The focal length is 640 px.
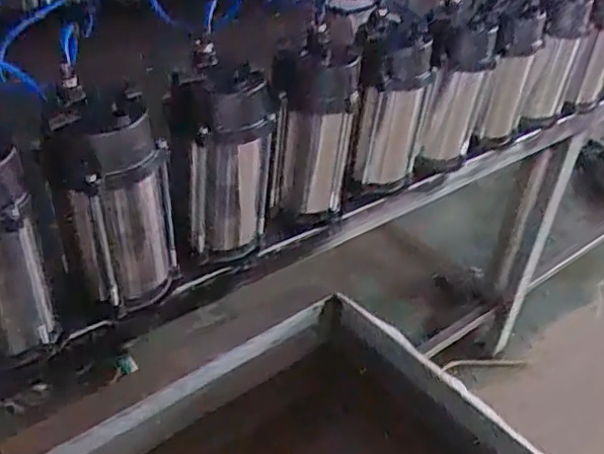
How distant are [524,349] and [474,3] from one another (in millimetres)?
1069

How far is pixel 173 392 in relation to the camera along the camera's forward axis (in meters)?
0.71

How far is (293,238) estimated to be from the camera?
3.010 ft

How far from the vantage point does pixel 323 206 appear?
916 mm

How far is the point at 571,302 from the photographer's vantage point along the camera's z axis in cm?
183.2

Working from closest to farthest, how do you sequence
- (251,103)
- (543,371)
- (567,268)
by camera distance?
(251,103) → (543,371) → (567,268)

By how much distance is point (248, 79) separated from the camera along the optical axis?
755mm

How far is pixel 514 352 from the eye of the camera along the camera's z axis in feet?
5.92

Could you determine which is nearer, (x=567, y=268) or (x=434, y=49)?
(x=434, y=49)

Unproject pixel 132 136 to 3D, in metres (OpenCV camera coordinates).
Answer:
(-0.176, -0.094, 0.659)

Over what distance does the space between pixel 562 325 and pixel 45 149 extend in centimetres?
158.5

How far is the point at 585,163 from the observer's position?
237.0 centimetres

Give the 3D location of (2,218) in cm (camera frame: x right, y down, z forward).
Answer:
(-26.8, -0.8, 56.9)

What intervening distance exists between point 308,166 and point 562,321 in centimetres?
125.4

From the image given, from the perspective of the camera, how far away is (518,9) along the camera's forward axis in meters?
1.09

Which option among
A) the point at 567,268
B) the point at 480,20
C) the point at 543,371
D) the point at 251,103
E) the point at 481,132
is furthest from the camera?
the point at 567,268

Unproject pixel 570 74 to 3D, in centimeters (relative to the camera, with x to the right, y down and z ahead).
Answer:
(49.4, -28.1, 117.2)

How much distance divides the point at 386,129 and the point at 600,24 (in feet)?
1.70

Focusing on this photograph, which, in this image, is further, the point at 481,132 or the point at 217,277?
the point at 481,132

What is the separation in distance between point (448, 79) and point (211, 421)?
59.8cm

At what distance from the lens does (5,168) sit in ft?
1.87

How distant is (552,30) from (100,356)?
92.1 centimetres

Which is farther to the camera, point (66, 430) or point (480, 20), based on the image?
point (480, 20)
